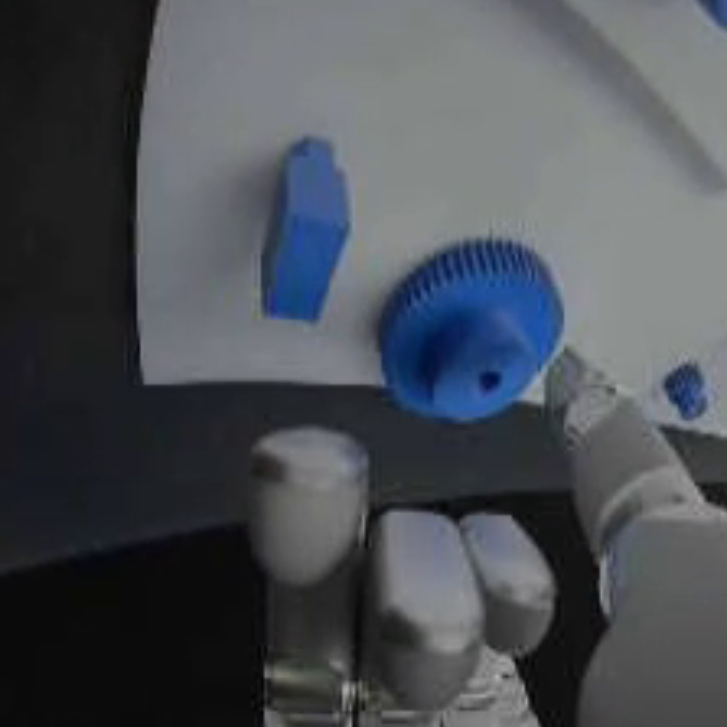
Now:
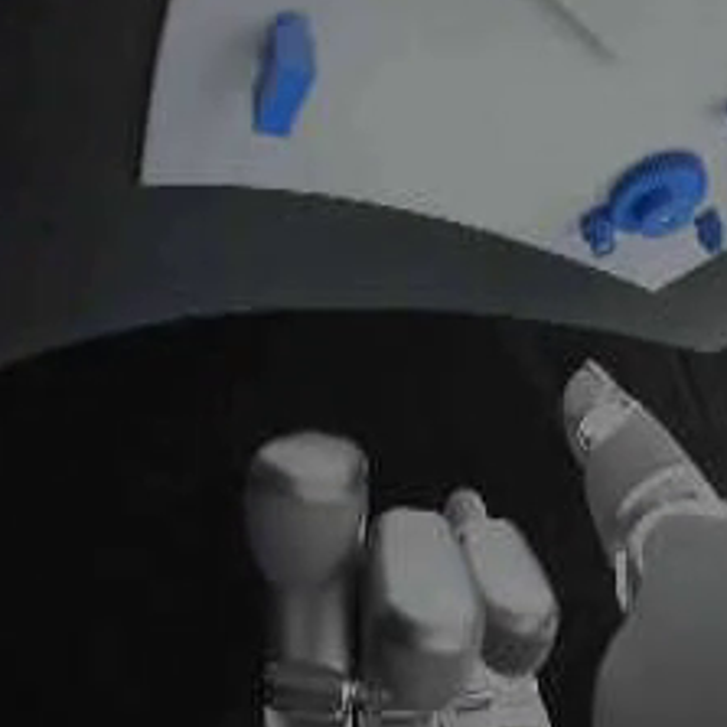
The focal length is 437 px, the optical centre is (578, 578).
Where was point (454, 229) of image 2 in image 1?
[527, 410]
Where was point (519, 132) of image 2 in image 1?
[604, 287]
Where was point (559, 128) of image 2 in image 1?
[649, 278]
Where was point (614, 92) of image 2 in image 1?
[714, 226]
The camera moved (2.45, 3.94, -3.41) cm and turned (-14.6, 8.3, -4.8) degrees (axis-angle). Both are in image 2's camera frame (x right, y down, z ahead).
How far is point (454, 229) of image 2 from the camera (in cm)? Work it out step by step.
In image 1: (527, 410)
Lens distortion: too large to triangulate
Estimated depth ~ 21.0 cm
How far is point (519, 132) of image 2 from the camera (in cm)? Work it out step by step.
In image 1: (604, 287)
Lens distortion: too large to triangulate
Estimated depth ~ 15.3 cm
